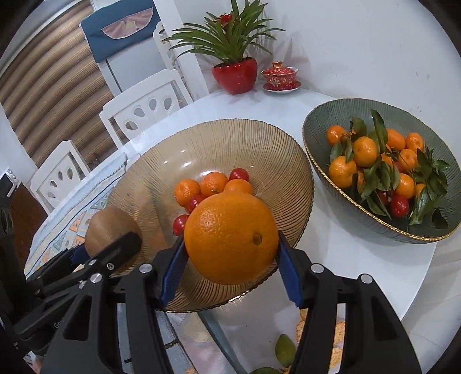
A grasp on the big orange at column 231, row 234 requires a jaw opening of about 56 millimeters.
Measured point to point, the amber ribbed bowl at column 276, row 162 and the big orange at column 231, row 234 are 161 millimeters apart.
